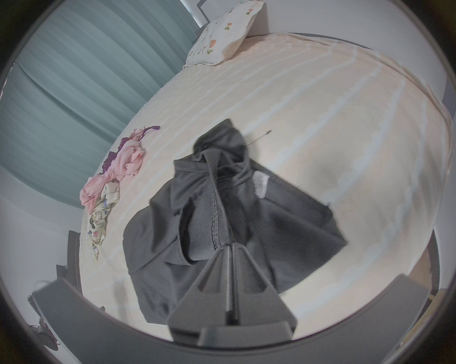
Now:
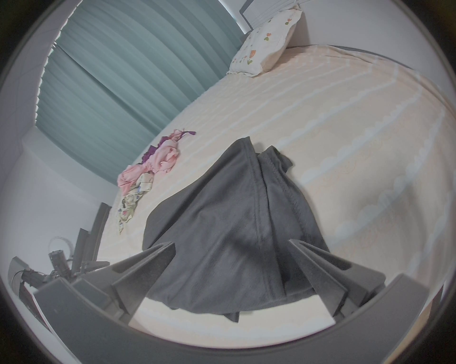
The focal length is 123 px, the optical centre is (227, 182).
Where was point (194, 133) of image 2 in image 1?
[159, 127]
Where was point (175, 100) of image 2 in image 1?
[129, 102]
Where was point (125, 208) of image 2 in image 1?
[94, 229]
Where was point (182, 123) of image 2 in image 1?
[141, 122]
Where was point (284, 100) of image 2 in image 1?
[254, 82]
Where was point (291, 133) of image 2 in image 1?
[270, 108]
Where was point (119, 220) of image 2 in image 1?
[91, 244]
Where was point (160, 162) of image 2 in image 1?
[125, 165]
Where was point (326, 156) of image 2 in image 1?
[310, 123]
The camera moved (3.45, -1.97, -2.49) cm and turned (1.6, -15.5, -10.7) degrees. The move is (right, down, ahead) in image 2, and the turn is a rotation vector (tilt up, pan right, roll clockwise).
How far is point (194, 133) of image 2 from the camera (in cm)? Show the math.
Same point in image 1: (159, 127)
Lens distortion: too large to triangulate
Estimated depth ≈ 44.3 cm
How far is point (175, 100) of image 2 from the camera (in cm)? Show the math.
Same point in image 1: (129, 102)
Lens distortion: too large to triangulate
Estimated depth ≈ 124.4 cm
